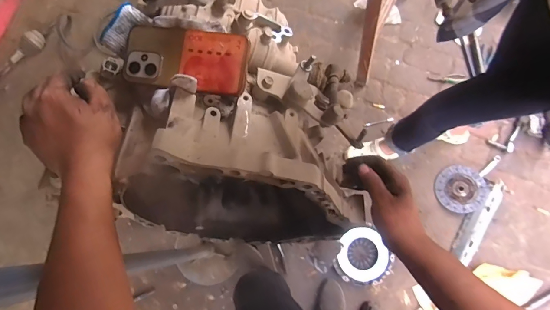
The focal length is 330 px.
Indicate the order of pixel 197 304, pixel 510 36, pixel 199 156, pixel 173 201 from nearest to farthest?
pixel 199 156 → pixel 173 201 → pixel 510 36 → pixel 197 304

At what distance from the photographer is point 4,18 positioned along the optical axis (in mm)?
1614

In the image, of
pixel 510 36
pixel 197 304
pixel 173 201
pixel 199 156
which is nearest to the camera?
pixel 199 156

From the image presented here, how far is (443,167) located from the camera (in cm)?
146.7

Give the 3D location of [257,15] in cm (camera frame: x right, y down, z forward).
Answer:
(-2.8, -22.2, 52.6)

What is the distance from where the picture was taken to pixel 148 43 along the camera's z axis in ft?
1.35

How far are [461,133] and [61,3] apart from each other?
2.00 m

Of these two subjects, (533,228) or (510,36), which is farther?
(533,228)

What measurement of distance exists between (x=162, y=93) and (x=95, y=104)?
76 mm

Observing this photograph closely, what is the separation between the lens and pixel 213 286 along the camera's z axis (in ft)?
4.45

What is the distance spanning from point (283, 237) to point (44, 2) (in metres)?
1.82

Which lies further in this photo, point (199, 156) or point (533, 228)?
point (533, 228)

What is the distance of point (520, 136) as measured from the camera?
1490 millimetres

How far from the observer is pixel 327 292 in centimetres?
132.0

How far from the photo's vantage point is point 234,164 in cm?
33.6

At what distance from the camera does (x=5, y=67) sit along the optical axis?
1.55m

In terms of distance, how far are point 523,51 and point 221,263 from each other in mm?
1243

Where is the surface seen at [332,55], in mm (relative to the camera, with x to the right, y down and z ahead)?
(281, -490, 1611)

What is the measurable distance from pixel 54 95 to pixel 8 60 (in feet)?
5.28

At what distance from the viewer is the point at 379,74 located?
1.55 meters

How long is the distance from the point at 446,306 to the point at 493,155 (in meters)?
1.34

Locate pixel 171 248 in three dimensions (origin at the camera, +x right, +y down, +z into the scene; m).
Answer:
(-0.430, 0.391, 1.372)

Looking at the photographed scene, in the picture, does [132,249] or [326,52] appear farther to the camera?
[326,52]
